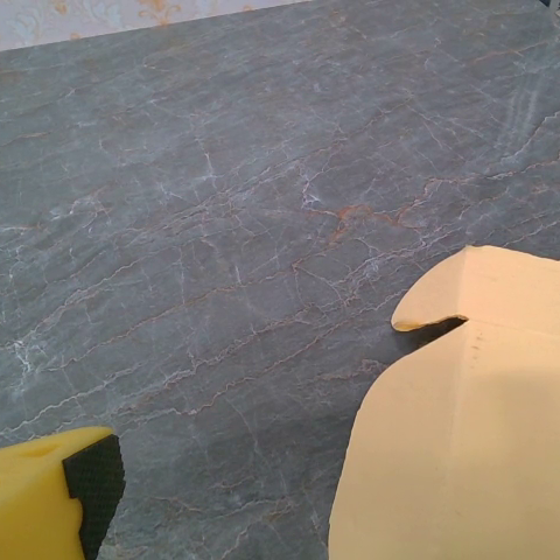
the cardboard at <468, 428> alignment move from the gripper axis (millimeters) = right by 41; down by 39
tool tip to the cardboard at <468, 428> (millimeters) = 72
